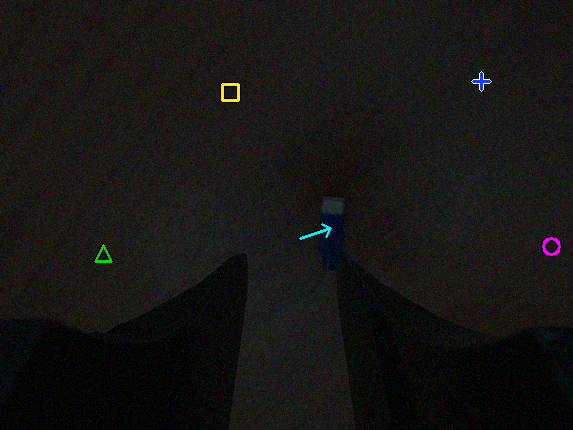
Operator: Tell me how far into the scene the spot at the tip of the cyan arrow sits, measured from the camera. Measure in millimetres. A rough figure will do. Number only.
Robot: 188
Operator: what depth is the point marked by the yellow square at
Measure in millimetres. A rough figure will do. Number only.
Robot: 188
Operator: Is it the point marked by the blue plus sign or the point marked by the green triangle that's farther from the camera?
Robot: point marked by the green triangle
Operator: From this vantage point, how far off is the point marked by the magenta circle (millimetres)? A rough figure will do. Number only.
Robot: 187
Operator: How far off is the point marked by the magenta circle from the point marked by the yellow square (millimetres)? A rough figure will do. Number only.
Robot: 191
